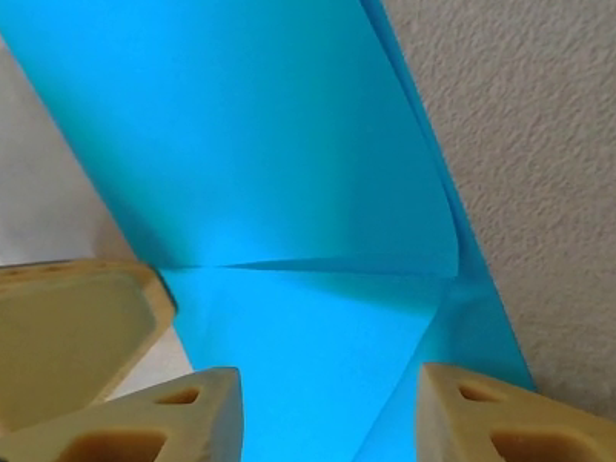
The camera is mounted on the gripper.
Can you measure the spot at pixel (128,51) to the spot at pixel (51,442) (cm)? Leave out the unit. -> 7.1
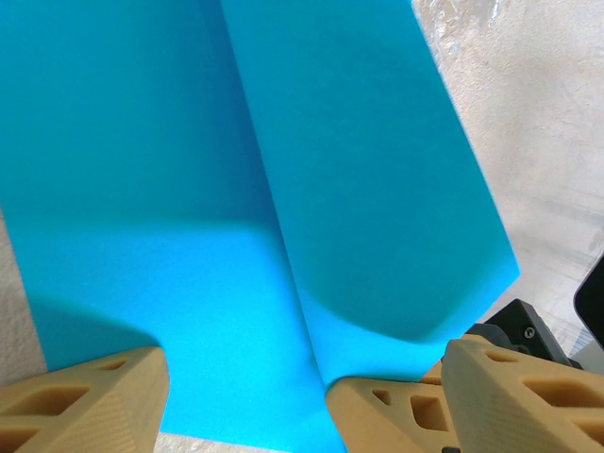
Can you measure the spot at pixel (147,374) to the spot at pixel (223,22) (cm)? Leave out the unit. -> 7.8
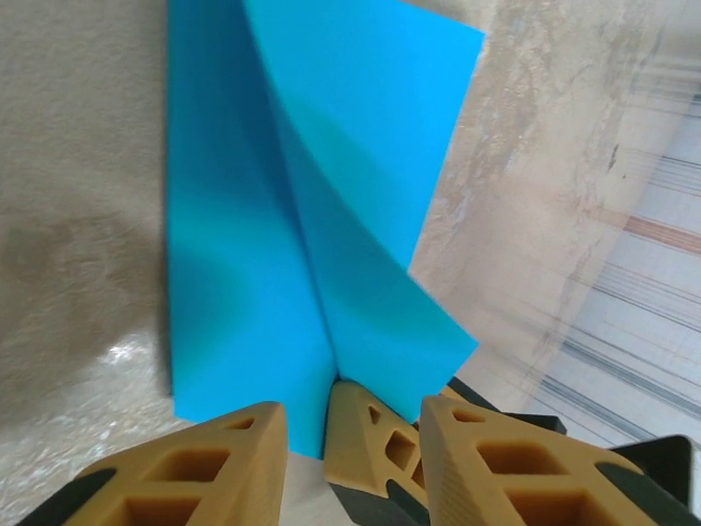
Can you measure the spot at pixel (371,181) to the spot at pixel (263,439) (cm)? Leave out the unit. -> 8.1
